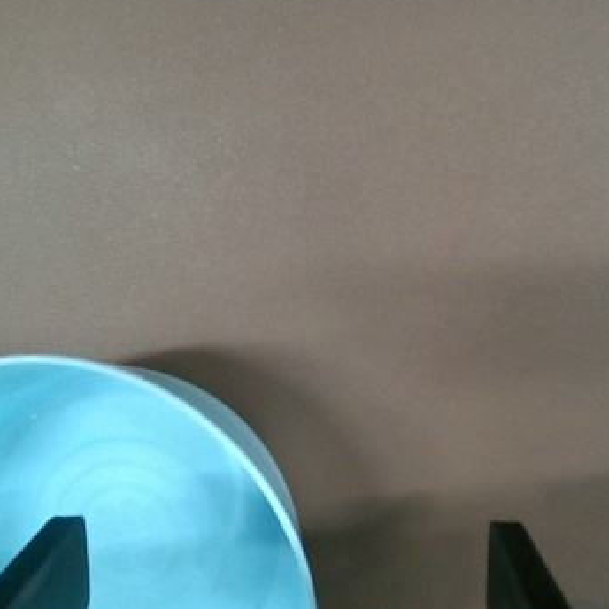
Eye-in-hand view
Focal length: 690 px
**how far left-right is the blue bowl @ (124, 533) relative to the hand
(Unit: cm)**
4.9 centimeters left to line up with the blue bowl @ (124, 533).

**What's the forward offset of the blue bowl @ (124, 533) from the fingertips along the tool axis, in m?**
About 0.025 meters along the axis.

